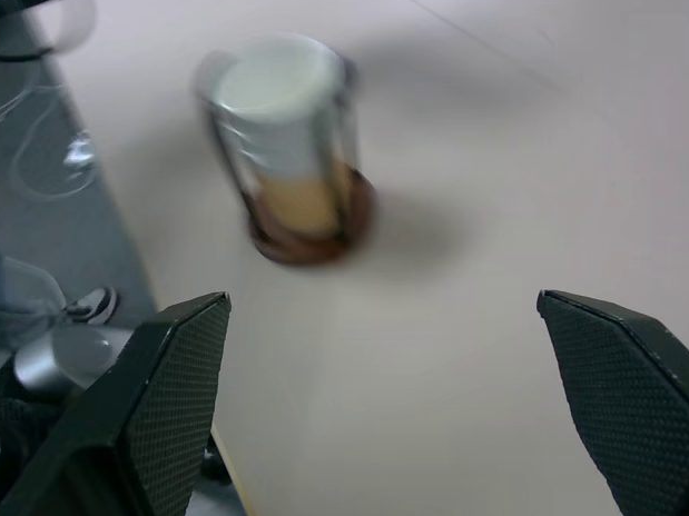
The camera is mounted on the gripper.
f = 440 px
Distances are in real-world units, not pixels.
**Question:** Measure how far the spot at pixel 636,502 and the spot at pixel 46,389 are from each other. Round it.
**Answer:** 47 centimeters

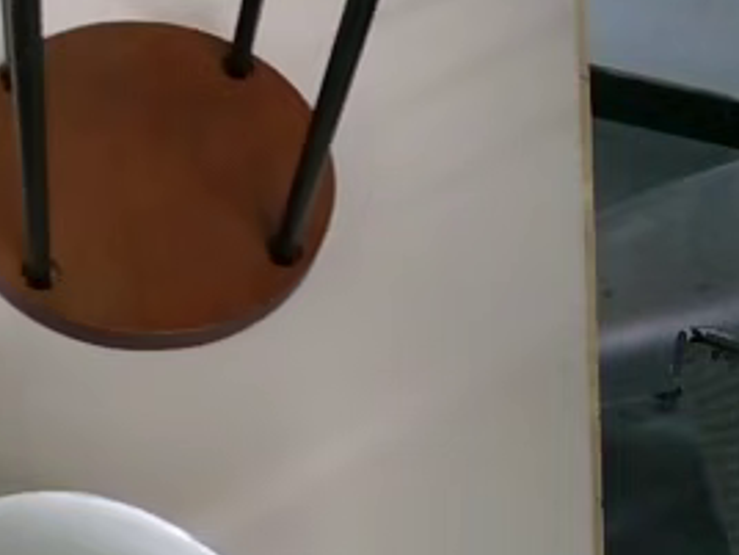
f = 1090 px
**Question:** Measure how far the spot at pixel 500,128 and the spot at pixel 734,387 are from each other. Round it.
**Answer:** 24 centimeters

